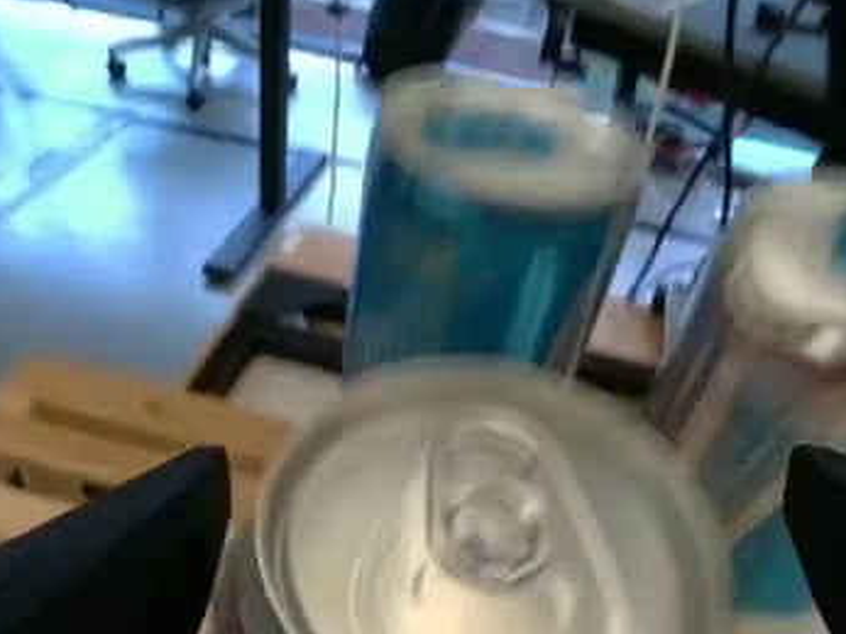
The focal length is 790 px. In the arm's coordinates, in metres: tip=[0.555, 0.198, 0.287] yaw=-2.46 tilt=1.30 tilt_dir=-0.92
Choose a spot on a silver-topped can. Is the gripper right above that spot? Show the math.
Silver-topped can: at (482, 547)
Where the gripper would land: (500, 479)
Error right in the image: about -0.004 m
Error up in the image: about -0.020 m
Image right, in the arm's axes = (cos(yaw), sin(yaw)) = (cos(-2.46), sin(-2.46)) = (-0.777, -0.630)
Image up, in the arm's axes = (-sin(yaw), cos(yaw)) = (0.630, -0.777)
Move = error right * image right + error up * image up = -0.004 * (-0.777, -0.630) + (-0.020) * (0.630, -0.777) = (-0.009, 0.018) m
Target = tip + move = (0.555, 0.198) + (-0.009, 0.018) = (0.546, 0.216) m
Length of the move = sqrt((-0.009)^2 + 0.018^2) = 0.02012 m
Lined up (within 0.02 m)? 0.02012 >= 0.02, so no
